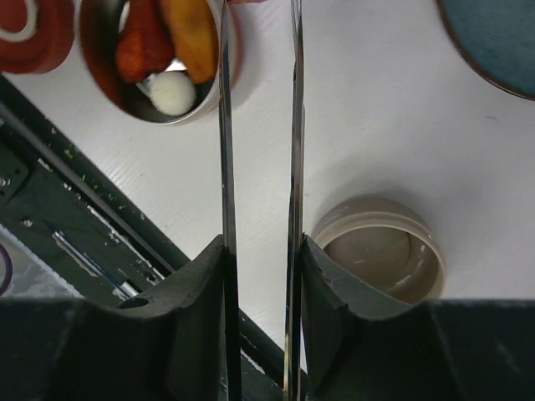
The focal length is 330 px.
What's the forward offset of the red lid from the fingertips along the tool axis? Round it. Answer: 0.20 m
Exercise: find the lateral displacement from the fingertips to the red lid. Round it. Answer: left 0.19 m
